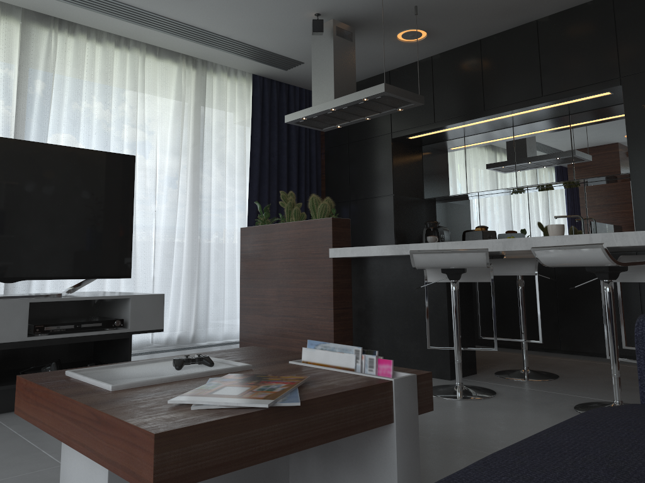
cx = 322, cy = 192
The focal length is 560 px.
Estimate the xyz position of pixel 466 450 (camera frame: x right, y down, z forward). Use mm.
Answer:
(491, 884, 1898)

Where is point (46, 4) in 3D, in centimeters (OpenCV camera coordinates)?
(-200, -136, 402)

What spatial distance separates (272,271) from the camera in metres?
4.05

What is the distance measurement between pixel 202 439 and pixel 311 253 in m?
2.76

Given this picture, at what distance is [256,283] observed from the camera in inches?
165

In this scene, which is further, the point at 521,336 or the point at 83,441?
the point at 521,336

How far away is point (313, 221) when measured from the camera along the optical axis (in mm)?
3779

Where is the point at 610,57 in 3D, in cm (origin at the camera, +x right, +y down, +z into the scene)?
(203, -95, 393)

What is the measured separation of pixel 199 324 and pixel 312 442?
3.88 meters

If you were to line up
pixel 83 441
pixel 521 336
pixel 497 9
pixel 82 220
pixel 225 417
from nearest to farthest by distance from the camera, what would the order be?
pixel 225 417
pixel 83 441
pixel 82 220
pixel 521 336
pixel 497 9

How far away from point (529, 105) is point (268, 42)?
86.6 inches

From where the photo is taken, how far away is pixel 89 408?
115 centimetres

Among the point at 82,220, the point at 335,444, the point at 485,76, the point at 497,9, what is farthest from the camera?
the point at 485,76

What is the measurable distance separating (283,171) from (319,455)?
166 inches

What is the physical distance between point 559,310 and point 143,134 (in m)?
3.54

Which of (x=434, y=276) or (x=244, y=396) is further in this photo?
(x=434, y=276)

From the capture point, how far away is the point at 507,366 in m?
3.51

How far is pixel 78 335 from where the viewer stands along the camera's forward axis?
269 centimetres

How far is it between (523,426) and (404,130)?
3.39 m

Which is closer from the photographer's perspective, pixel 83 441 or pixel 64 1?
pixel 83 441

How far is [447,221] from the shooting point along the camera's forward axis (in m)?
5.58

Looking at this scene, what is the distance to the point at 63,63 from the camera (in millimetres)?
4290

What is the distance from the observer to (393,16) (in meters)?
4.27
